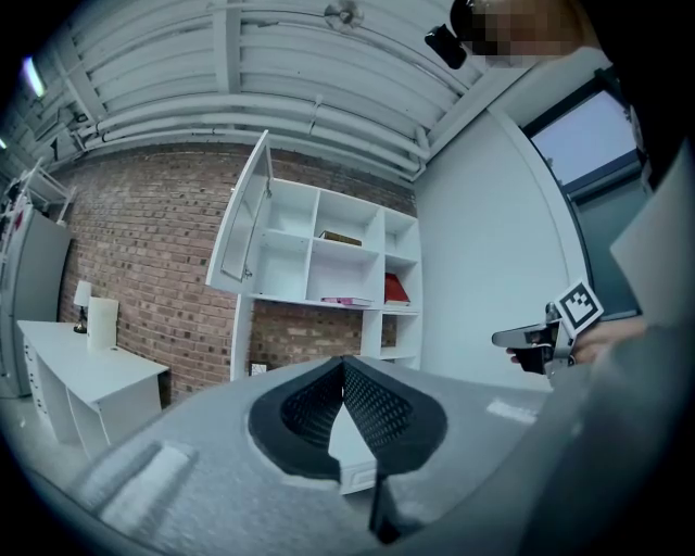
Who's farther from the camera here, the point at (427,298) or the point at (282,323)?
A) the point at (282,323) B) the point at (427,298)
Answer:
B
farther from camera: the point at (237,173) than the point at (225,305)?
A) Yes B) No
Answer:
A
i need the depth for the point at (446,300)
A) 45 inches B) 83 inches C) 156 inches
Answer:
A
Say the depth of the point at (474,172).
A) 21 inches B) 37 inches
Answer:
B
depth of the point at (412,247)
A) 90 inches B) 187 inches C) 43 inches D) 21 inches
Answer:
C
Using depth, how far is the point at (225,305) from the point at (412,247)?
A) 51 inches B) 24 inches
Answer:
A
